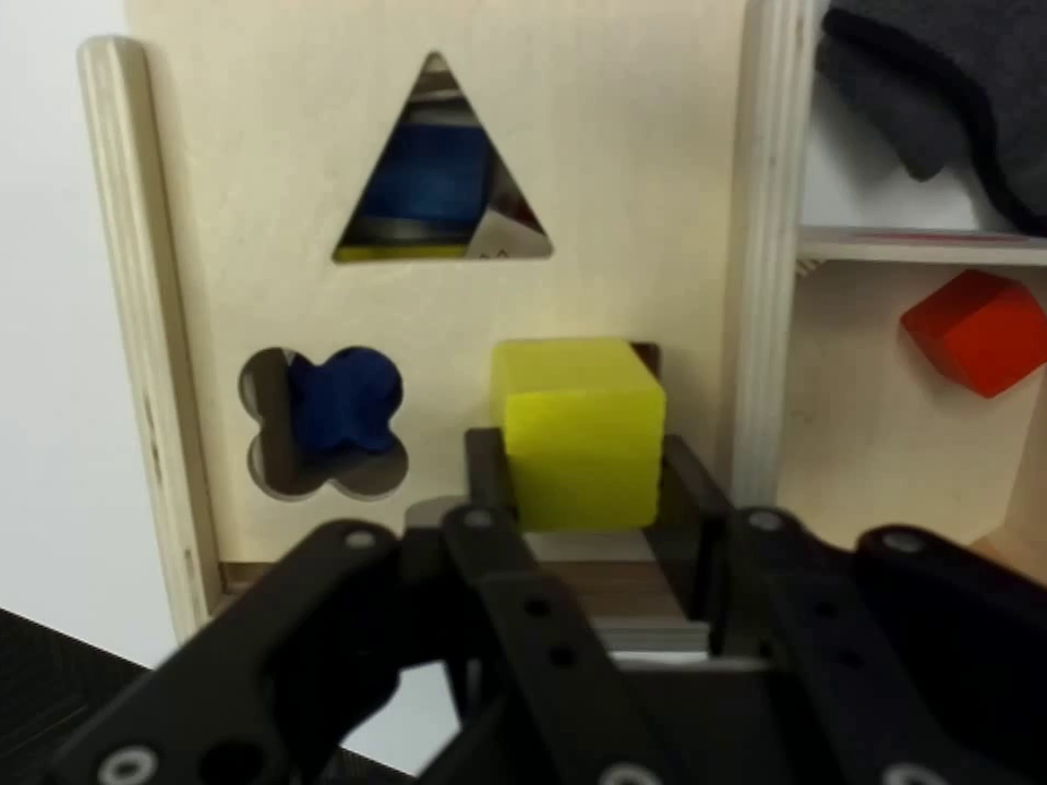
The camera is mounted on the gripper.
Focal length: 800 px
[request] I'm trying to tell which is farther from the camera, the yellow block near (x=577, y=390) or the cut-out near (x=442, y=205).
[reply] cut-out
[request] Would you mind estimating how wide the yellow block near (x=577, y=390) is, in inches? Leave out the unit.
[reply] 1.2
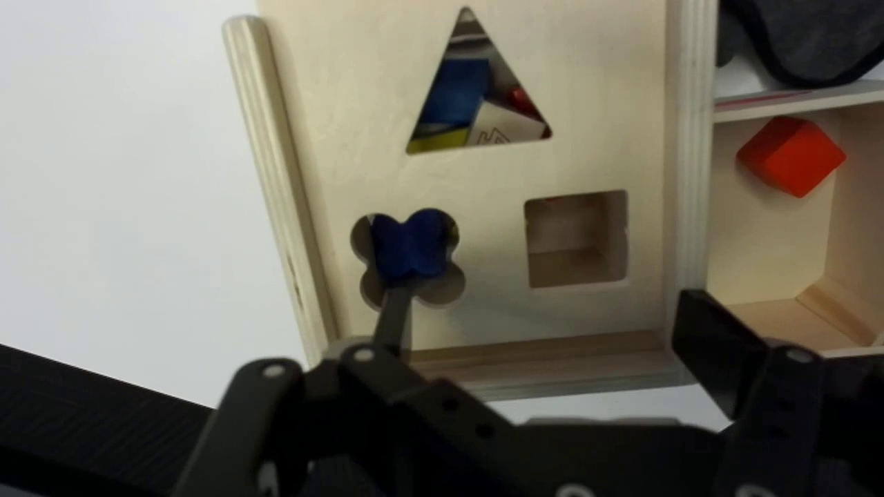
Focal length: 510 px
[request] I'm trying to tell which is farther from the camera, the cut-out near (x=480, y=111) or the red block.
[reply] red block
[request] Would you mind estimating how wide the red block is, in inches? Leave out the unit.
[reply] 1.5
